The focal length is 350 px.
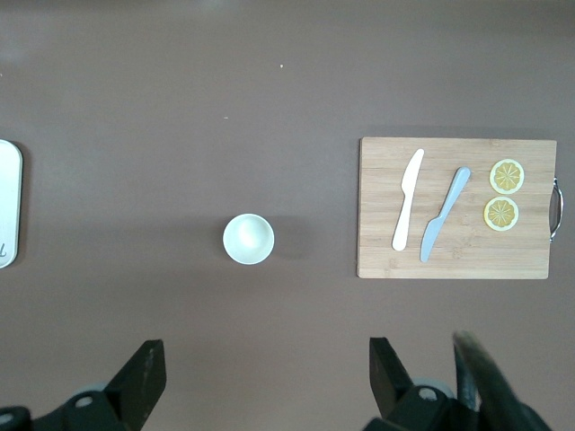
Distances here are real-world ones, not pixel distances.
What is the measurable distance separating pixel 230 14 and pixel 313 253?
0.42 metres

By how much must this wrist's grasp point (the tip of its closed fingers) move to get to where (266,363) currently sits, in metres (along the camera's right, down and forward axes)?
(-0.030, 0.199, 0.448)

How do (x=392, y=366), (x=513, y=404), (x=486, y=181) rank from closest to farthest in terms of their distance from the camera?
(x=513, y=404) → (x=392, y=366) → (x=486, y=181)

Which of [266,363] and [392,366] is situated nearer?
[392,366]

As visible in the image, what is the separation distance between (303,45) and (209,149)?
23.5 cm

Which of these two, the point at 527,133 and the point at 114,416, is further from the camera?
the point at 527,133

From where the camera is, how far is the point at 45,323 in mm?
605

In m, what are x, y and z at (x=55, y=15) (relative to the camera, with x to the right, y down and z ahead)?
(-0.390, -0.335, 0.574)

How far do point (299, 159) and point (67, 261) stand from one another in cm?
43.9

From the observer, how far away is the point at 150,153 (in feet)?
1.93

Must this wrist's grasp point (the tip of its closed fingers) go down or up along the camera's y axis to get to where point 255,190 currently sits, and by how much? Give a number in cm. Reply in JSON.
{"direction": "up", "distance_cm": 10.4}

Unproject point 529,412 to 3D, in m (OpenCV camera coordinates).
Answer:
(0.066, 0.054, 0.095)

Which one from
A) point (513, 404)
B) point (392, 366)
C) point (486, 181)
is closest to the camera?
point (513, 404)

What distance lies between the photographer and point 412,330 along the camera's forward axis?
1.999ft

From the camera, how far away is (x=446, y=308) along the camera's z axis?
60.7 cm

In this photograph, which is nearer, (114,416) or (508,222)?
(114,416)

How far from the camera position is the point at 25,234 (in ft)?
1.96

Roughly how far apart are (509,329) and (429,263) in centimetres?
19.5

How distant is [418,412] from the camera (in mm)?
96

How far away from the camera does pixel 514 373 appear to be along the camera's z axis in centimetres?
61.5

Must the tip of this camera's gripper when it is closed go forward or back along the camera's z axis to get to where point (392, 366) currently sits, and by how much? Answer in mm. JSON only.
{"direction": "back", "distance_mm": 42}

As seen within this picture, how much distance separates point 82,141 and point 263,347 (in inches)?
18.60

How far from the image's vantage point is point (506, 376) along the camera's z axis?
0.61 metres

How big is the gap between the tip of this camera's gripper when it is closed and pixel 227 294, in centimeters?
45.8

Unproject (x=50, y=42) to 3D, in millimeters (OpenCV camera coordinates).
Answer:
(-400, -292, 576)

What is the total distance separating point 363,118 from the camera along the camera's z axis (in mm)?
587

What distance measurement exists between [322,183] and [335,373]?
1.100ft
